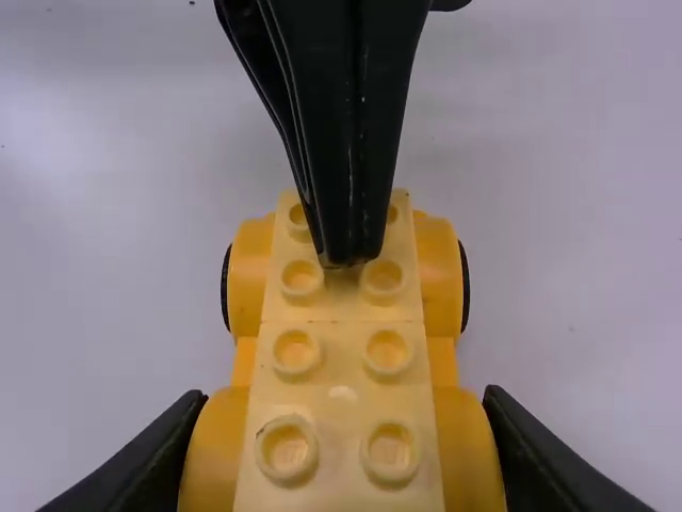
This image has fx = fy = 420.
| the point at (25, 265) camera depth (cm) | 14.2 |
| the point at (400, 355) camera depth (cm) | 7.9 |
| the point at (228, 463) camera depth (cm) | 7.2 |
| the point at (655, 82) camera depth (cm) | 19.3 |
